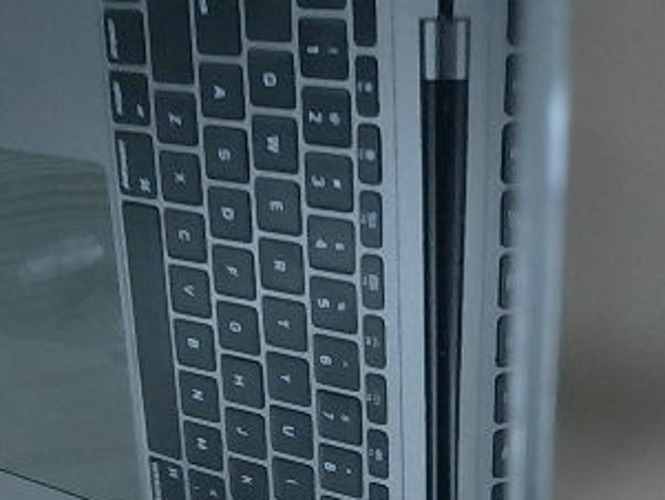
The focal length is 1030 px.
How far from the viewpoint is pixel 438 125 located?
26.9 cm

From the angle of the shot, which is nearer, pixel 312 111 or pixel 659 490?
pixel 312 111

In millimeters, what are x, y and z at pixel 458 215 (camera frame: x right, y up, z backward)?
(34, 9, -275)

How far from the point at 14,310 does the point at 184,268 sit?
0.099 meters

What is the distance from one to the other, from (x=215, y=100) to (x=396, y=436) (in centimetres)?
11.4

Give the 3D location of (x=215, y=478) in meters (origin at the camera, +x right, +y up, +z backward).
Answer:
(-0.041, -0.080, -0.359)

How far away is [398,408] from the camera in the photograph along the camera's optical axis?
0.300m

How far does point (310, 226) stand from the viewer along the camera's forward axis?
0.299 metres

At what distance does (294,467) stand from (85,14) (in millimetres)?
160

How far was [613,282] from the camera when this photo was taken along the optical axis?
1.289ft

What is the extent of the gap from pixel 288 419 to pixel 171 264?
6.4 centimetres

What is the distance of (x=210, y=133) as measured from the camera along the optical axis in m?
0.315

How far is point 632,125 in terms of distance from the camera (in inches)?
14.77

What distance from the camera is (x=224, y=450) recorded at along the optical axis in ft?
1.156

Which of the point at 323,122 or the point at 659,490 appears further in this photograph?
the point at 659,490

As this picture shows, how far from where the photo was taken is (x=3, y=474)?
435mm

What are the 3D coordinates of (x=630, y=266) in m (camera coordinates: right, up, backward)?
(0.116, -0.006, -0.391)

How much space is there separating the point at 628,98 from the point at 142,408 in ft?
0.689

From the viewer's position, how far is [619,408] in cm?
40.6

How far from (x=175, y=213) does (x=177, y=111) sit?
0.109 feet
